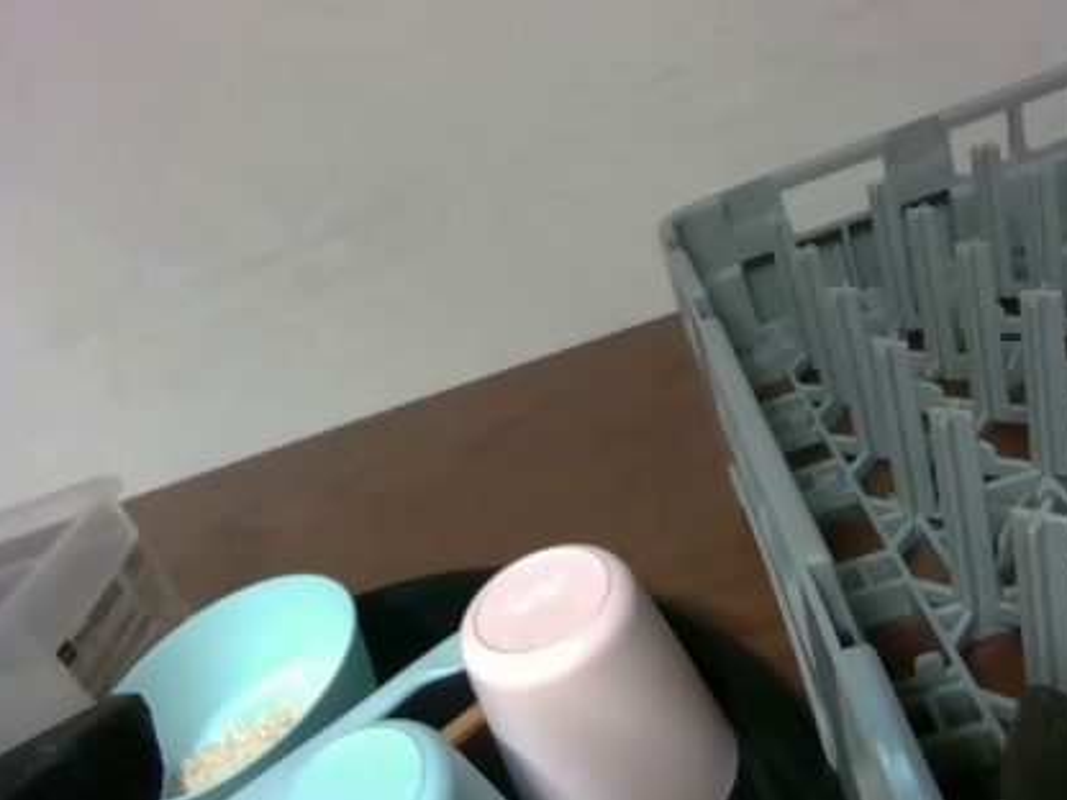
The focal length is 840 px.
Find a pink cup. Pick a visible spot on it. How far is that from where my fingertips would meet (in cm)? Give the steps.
Where the fingertips would meet: at (581, 763), depth ≈ 9.5 cm
Pink cup: at (616, 739), depth ≈ 24.2 cm
Ahead = object depth - fingertip depth = 24.2 - 9.5 = 14.7 cm
Right of the fingertips ≈ 1.0 cm
Down from the fingertips ≈ 4.7 cm
Straight-line distance = sqrt(ahead^2 + right^2 + down^2) = sqrt(14.7^2 + 1.0^2 + 4.7^2) = 15.5 cm
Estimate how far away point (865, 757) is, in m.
0.173
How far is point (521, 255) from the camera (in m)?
0.580
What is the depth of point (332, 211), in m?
0.567
